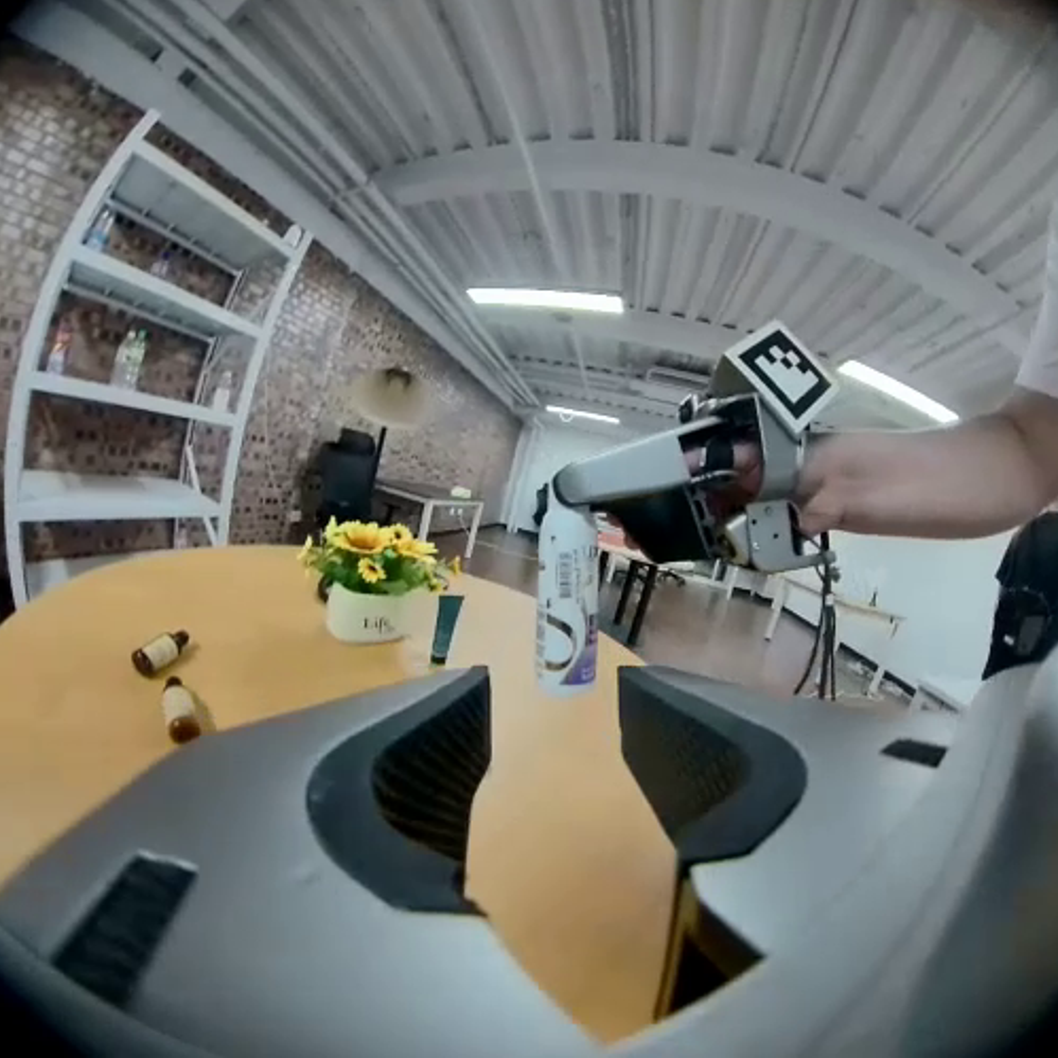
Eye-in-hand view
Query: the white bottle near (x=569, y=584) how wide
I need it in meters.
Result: 0.032 meters, roughly.
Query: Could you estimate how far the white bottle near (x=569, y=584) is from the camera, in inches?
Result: 6.9 inches.
